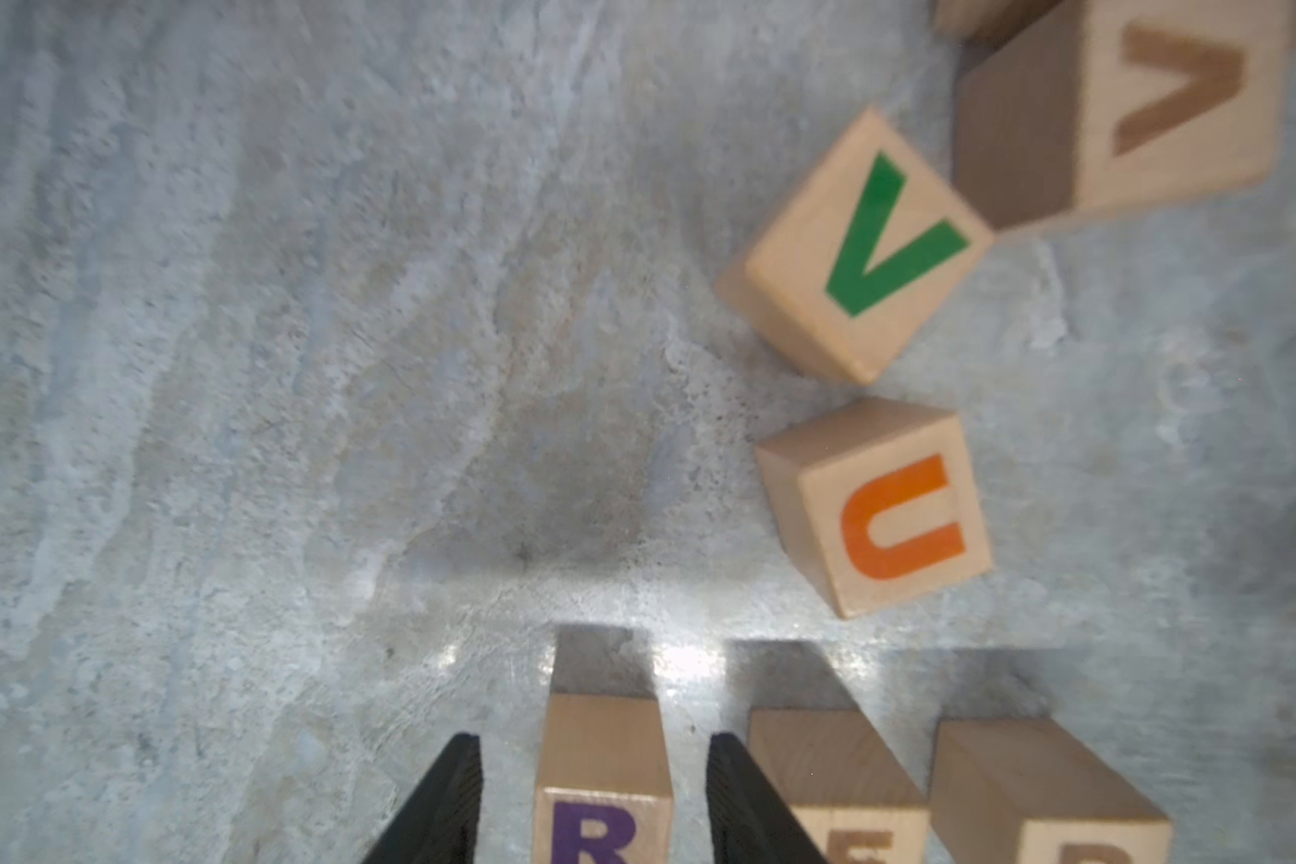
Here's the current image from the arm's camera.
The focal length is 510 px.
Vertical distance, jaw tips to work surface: 3.7 centimeters
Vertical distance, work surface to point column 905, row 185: 3.0 centimeters
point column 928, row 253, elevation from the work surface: 3.0 centimeters
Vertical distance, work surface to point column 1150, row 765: 0.0 centimeters
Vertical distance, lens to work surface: 11.9 centimeters
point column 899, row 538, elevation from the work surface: 2.9 centimeters
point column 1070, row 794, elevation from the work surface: 2.1 centimeters
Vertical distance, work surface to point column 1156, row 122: 3.0 centimeters
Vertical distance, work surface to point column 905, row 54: 0.0 centimeters
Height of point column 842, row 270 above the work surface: 3.0 centimeters
